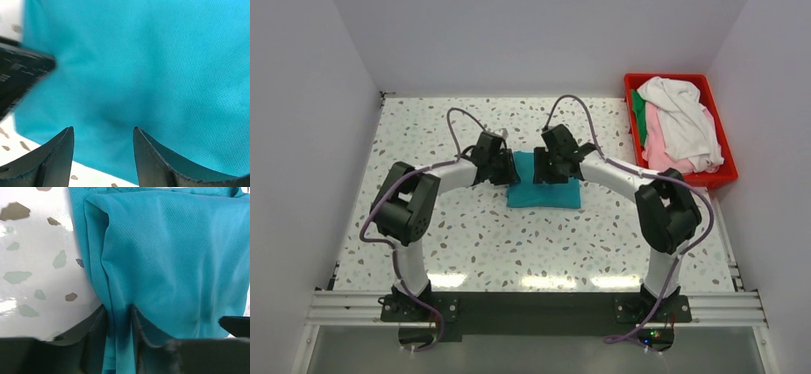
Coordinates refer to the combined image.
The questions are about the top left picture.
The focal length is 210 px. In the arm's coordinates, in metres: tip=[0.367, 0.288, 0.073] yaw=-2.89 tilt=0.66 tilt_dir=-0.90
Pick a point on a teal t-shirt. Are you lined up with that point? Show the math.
Teal t-shirt: pixel (153, 52)
Going straight down, the gripper lands at: (115, 116)
Gap right in the picture ≈ 0.030 m
Gap up in the picture ≈ 0.055 m
Picture right, in the arm's axes = (cos(yaw), sin(yaw)) = (cos(-2.89), sin(-2.89)) = (-0.969, -0.249)
Picture up, in the arm's axes = (-sin(yaw), cos(yaw)) = (0.249, -0.969)
Move = gap right * picture right + gap up * picture up = 0.030 * (-0.969, -0.249) + 0.055 * (0.249, -0.969) = (-0.015, -0.061) m
New position = tip + move = (0.367, 0.288) + (-0.015, -0.061) = (0.352, 0.227) m
Distance to move = sqrt((-0.015)^2 + (-0.061)^2) = 0.063 m
Lined up (within 0.02 m)? 0.063 >= 0.02, so no
